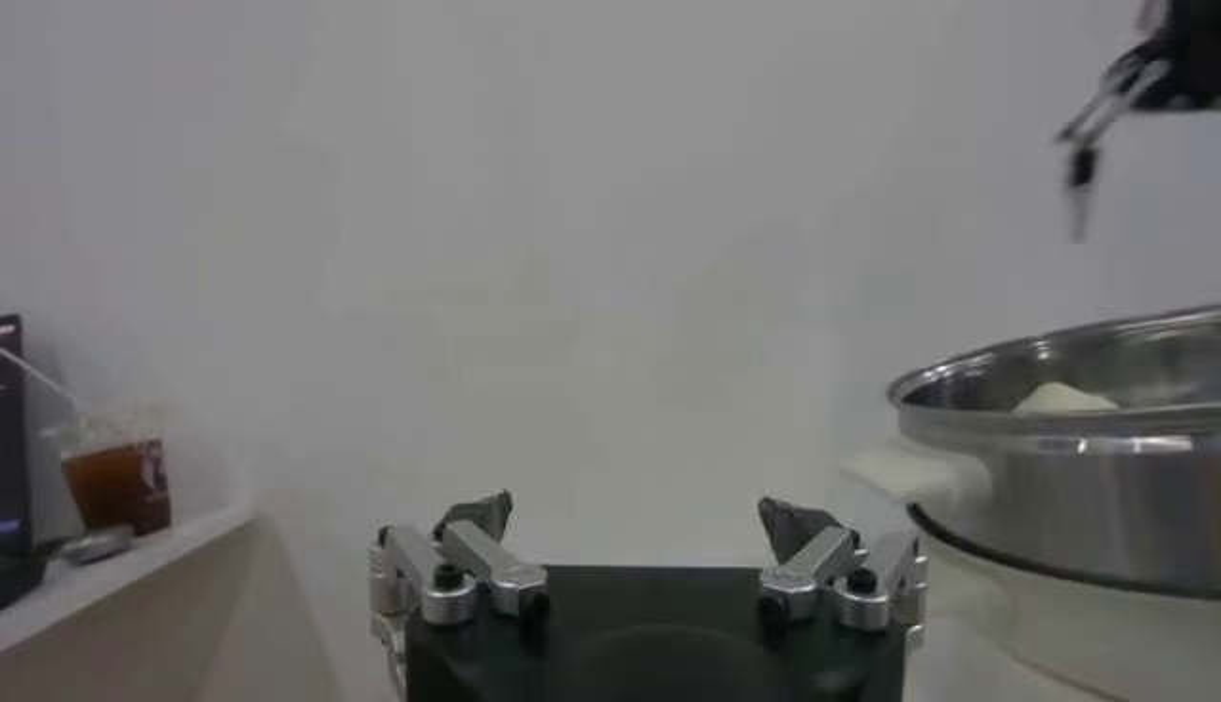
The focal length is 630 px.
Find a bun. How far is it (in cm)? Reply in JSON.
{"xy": [1063, 395], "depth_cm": 41.3}
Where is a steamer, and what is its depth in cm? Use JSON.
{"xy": [1069, 458], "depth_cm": 26.9}
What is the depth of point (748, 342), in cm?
69.5
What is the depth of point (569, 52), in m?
0.667
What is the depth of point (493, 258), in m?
0.684
